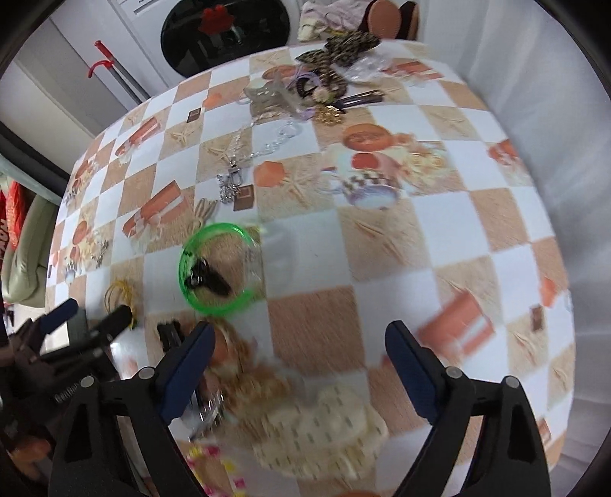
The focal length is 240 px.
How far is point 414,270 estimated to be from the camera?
0.550ft

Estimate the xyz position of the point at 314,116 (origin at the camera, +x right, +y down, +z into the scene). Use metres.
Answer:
(0.017, -0.156, 0.220)

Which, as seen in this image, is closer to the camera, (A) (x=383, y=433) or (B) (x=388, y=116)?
(A) (x=383, y=433)

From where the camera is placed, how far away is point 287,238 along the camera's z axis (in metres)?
0.190

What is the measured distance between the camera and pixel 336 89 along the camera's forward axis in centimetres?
21.7

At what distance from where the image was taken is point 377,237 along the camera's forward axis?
0.587ft

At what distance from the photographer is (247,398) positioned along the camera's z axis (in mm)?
161

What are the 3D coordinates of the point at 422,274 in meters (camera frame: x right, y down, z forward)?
(0.096, 0.010, 0.166)

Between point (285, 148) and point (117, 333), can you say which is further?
point (285, 148)

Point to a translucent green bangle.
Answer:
(218, 268)

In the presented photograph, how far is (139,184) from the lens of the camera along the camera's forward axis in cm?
24.1

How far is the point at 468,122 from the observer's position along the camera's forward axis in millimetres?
194

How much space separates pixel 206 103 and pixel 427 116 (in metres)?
0.291

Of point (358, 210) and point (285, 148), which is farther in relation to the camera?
point (285, 148)

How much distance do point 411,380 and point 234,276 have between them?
15.2cm

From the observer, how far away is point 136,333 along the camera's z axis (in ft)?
0.624

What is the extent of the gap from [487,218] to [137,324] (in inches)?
14.09

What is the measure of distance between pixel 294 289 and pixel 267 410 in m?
0.100
